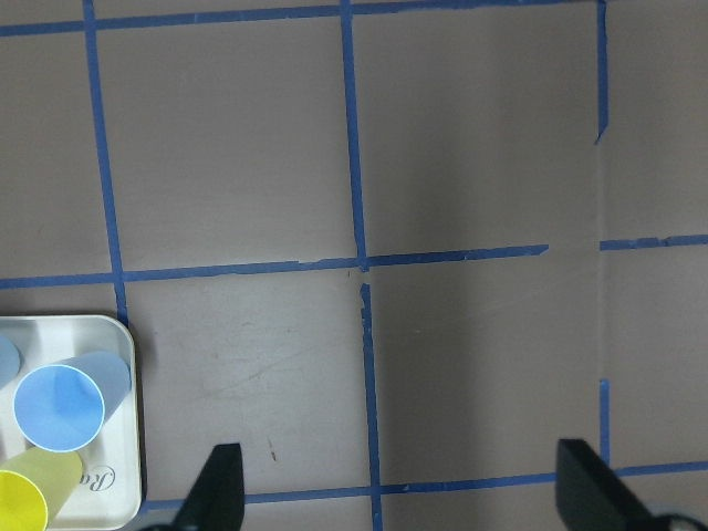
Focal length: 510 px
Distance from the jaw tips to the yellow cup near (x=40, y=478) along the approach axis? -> 265mm
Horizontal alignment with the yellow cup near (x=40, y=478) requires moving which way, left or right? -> left
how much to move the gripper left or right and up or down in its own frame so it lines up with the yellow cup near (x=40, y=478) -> left: 289mm / down: 157mm
